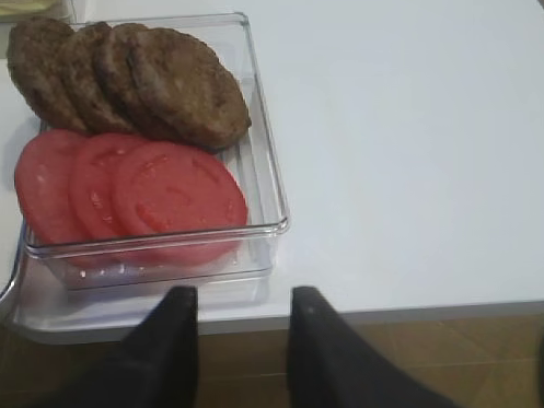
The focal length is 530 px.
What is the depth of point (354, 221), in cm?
33.3
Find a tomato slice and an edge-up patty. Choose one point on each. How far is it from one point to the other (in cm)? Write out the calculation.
Tomato slice: at (97, 159), depth ≈ 30.2 cm
Edge-up patty: at (113, 68), depth ≈ 32.2 cm
Difference across the image ≈ 5.7 cm
Depth difference = 32.2 - 30.2 = 2.0 cm
Total distance = √(difference across the image² + depth difference²) = √(5.7² + 2.0²) = 6.0 cm
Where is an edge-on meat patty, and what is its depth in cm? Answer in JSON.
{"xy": [101, 115], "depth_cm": 31.5}
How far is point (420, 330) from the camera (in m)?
1.059
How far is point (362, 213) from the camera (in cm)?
33.7
